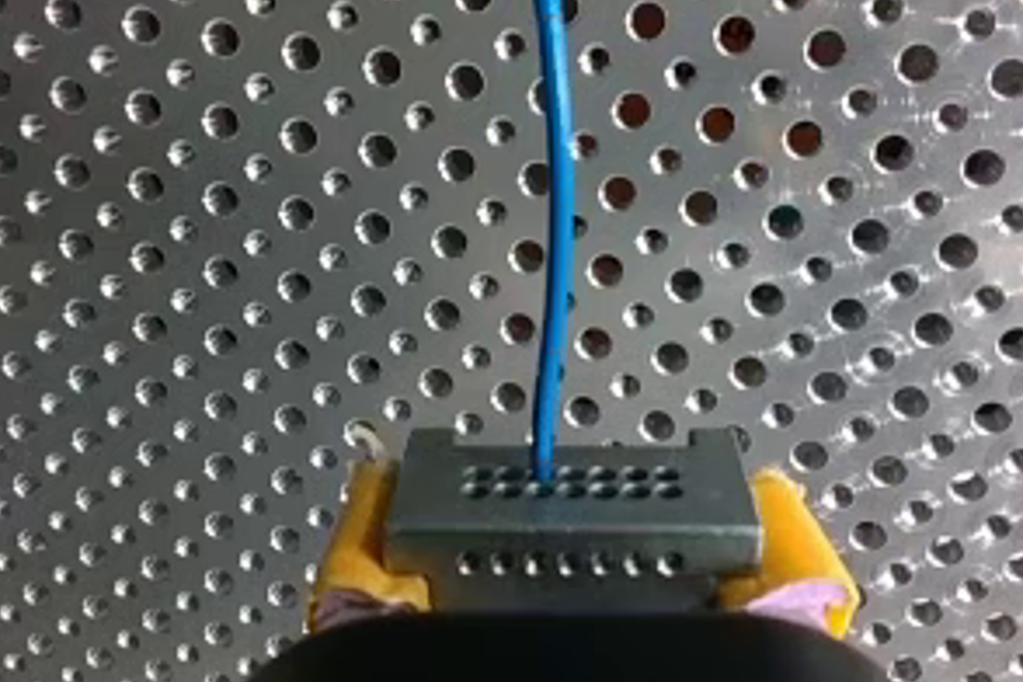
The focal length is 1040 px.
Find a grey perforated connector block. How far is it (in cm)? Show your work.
Position in the image: (621, 537)
Edges: (387, 521), (756, 521)
Apparent span = 756 - 387 = 369 px
Real span ≈ 4.1 cm
Distance from the camera = focal length * real span / apparent span = 1040 * 4.1 / 369 = 11.6 cm
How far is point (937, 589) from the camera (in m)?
0.28
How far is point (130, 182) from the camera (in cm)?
27.1
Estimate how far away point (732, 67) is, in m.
0.24
